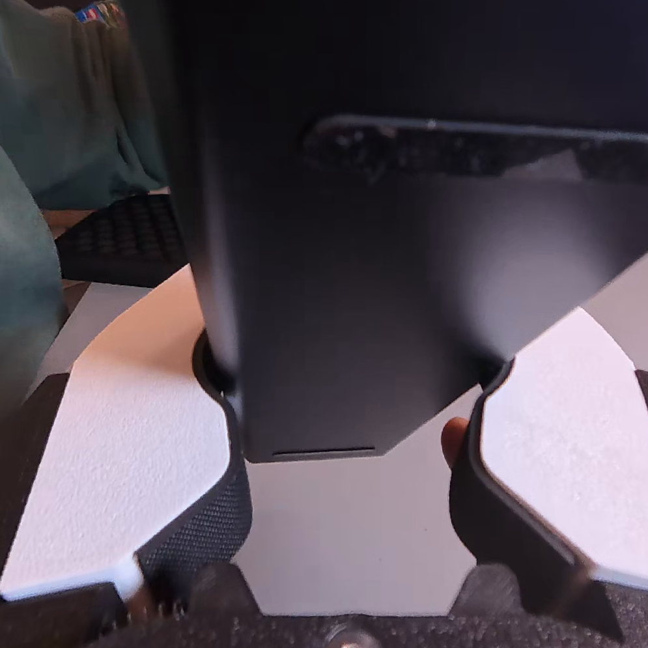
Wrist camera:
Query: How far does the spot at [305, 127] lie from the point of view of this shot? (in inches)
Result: About 1.7 inches
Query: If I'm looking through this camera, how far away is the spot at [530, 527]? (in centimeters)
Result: About 6.6 centimeters
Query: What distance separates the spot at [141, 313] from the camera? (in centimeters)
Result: About 10.7 centimeters
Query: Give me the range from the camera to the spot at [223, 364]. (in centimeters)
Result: About 8.8 centimeters
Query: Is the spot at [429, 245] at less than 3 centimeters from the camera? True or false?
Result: False
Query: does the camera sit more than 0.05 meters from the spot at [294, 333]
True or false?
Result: True
